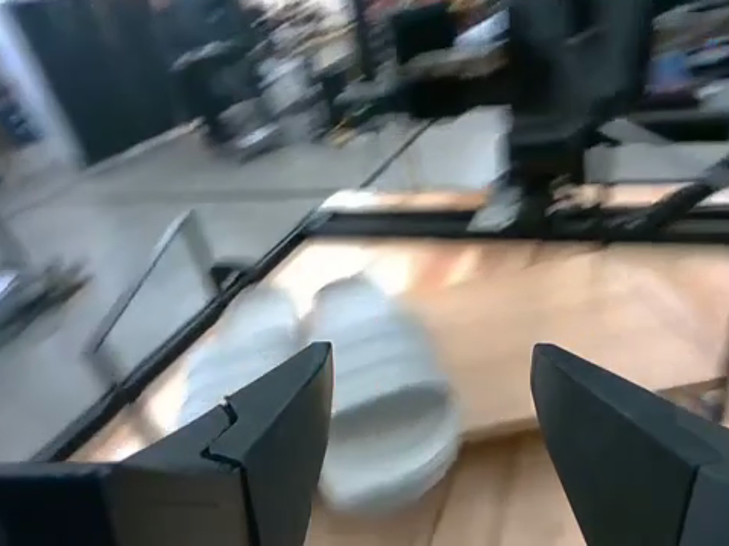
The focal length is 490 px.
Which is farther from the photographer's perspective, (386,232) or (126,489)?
(386,232)

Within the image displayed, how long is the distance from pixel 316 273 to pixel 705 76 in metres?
0.525

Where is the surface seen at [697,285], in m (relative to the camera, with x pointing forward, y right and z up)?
(0.492, 0.348, -0.013)

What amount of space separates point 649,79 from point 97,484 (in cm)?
26.8

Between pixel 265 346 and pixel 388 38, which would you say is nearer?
pixel 388 38

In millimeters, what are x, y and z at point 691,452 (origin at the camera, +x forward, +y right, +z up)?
(58, 40, -22)

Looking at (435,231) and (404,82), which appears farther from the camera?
(435,231)

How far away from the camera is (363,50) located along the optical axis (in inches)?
39.63

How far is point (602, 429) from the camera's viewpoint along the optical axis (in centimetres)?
7.5

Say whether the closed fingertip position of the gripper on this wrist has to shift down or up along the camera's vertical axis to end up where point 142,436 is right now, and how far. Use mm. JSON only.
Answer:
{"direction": "down", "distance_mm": 137}

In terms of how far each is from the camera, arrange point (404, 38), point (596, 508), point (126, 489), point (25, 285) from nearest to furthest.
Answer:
point (126, 489), point (596, 508), point (404, 38), point (25, 285)

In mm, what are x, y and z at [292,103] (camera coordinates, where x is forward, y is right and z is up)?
(4447, -638, 1514)

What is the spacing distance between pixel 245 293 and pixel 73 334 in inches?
90.60

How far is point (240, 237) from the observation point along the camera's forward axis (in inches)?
110.22

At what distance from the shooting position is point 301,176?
350.0cm

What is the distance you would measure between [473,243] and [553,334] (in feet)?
0.899

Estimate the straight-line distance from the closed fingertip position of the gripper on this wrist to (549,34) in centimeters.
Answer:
17.1

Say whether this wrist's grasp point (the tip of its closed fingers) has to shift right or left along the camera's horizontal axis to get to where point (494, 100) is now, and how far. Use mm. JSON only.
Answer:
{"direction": "right", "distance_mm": 52}

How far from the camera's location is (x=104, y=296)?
2711 millimetres

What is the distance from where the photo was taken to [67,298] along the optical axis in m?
2.819

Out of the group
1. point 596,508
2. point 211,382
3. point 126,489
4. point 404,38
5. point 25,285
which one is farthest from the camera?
point 25,285

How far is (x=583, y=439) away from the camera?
0.264 ft

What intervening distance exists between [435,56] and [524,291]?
0.970 ft

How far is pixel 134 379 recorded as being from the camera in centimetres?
54.2

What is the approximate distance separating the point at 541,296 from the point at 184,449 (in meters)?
0.453

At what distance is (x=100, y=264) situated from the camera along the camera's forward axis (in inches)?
118.66

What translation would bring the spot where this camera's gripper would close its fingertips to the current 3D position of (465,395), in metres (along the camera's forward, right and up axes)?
(0.272, 0.064, -0.076)
